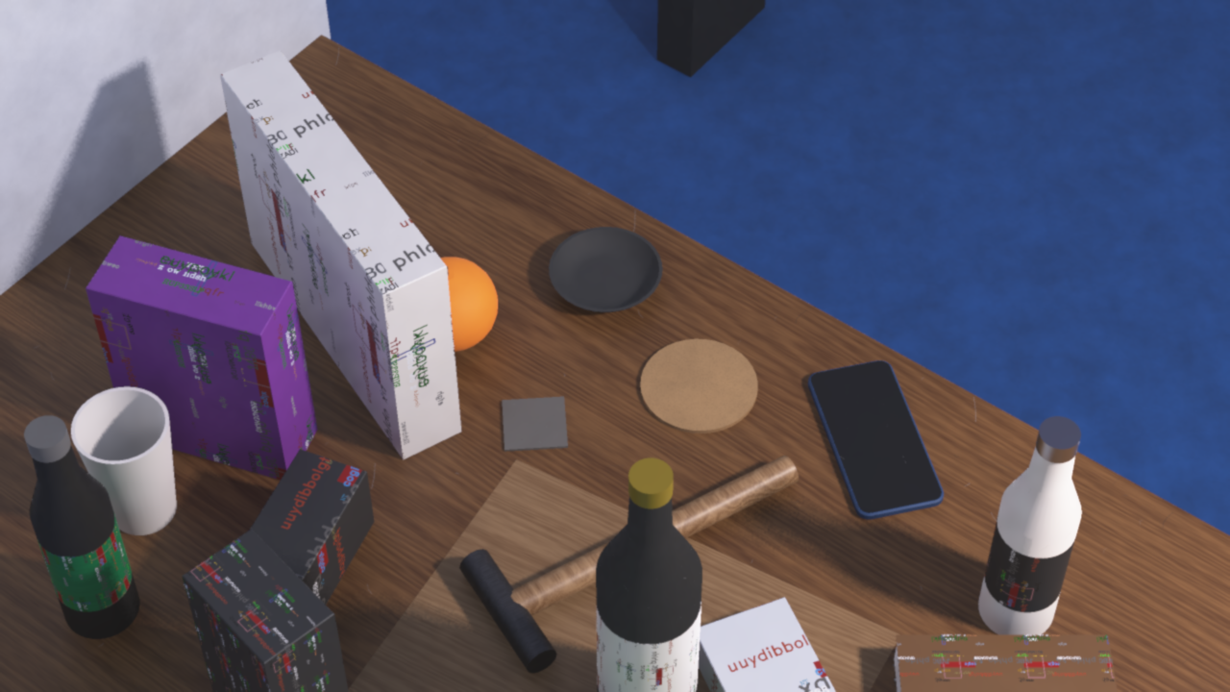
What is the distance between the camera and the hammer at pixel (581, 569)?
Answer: About 179 cm
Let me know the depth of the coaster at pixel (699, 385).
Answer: About 193 cm
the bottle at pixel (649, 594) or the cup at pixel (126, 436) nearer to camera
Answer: The bottle
